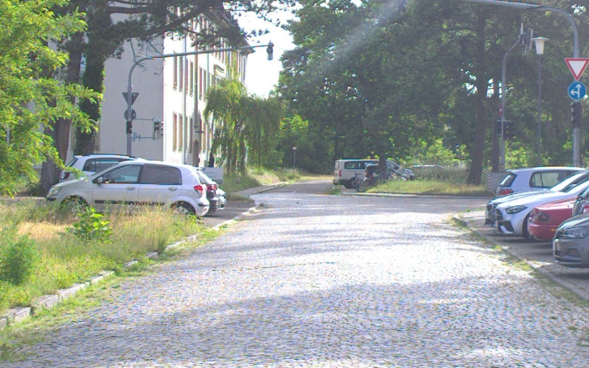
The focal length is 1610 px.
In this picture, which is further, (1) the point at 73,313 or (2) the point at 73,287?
(2) the point at 73,287

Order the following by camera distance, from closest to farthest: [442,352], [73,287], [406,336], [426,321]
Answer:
[442,352] < [406,336] < [426,321] < [73,287]

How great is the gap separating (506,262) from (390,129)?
52.4 m

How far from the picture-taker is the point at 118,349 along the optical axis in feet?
44.3

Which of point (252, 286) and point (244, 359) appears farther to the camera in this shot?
point (252, 286)

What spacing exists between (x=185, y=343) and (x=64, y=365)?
1.65m

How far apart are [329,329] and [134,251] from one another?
9.42m

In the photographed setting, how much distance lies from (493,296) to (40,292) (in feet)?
17.3

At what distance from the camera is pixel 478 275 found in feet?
72.3

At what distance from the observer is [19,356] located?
44.1ft

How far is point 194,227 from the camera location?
31.4 m

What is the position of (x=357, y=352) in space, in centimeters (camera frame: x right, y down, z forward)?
(51, 136, 1307)

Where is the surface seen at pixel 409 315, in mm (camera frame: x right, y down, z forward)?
(1151, 1302, 16082)

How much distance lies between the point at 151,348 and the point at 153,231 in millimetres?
15359

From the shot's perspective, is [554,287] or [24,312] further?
[554,287]

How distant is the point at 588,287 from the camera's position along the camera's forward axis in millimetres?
20770

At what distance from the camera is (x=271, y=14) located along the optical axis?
5710 centimetres

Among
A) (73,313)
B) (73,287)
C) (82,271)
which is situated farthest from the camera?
(82,271)

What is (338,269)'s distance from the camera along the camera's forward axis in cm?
2258

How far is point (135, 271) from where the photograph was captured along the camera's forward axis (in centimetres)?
2228

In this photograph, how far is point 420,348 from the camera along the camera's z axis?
44.6ft

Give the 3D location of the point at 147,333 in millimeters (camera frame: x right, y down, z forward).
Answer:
(-1329, 1346, 14620)

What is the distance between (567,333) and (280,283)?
223 inches
